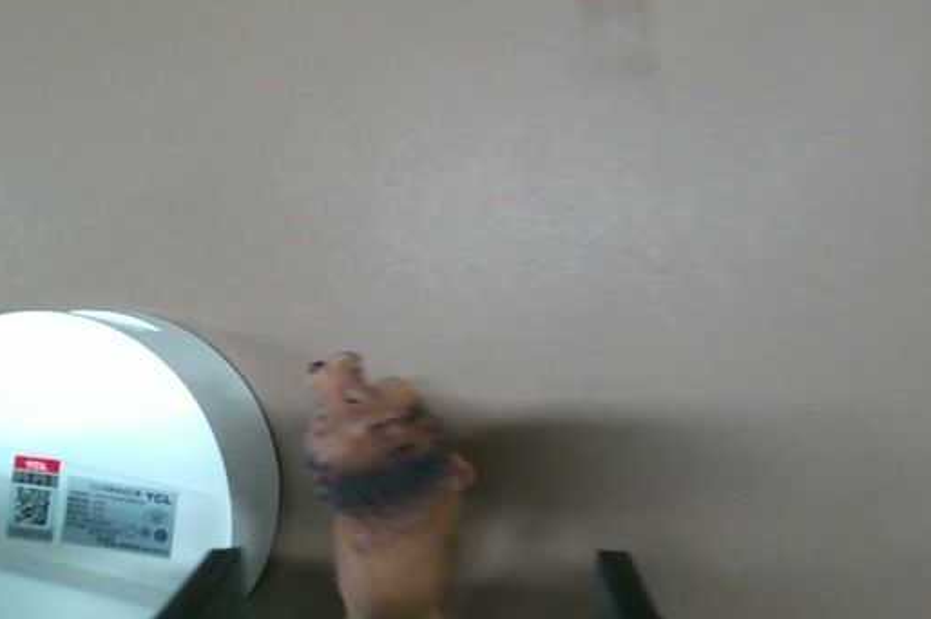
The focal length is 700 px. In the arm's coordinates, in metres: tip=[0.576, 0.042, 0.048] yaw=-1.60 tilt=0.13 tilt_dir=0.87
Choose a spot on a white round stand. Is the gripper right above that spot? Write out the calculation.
White round stand: at (62, 482)
Going straight down, the gripper lands at: (427, 559)
Gap right in the picture ~ -0.112 m
Gap up in the picture ~ 0.014 m
Picture right, in the arm's axes = (cos(yaw), sin(yaw)) = (cos(-1.60), sin(-1.60)) = (-0.029, -1.000)
Picture up, in the arm's axes = (-sin(yaw), cos(yaw)) = (1.000, -0.029)
Move = gap right * picture right + gap up * picture up = -0.112 * (-0.029, -1.000) + 0.014 * (1.000, -0.029) = (0.017, 0.112) m
Target = tip + move = (0.576, 0.042) + (0.017, 0.112) = (0.593, 0.154) m
Length of the move = sqrt(0.017**2 + 0.112**2) = 0.113 m
Lined up (within 0.02 m)? 0.113 >= 0.02, so no
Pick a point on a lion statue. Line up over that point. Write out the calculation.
Lion statue: at (390, 529)
Going straight down, the gripper lands at: (427, 559)
Gap right in the picture ~ -0.007 m
Gap up in the picture ~ 0.011 m
Picture right, in the arm's axes = (cos(yaw), sin(yaw)) = (cos(-1.60), sin(-1.60)) = (-0.029, -1.000)
Picture up, in the arm's axes = (-sin(yaw), cos(yaw)) = (1.000, -0.029)
Move = gap right * picture right + gap up * picture up = -0.007 * (-0.029, -1.000) + 0.011 * (1.000, -0.029) = (0.011, 0.007) m
Target = tip + move = (0.576, 0.042) + (0.011, 0.007) = (0.587, 0.049) m
Length of the move = sqrt(0.011**2 + 0.007**2) = 0.013 m
Lined up to begin with (within 0.02 m)? 0.013 < 0.02, so yes
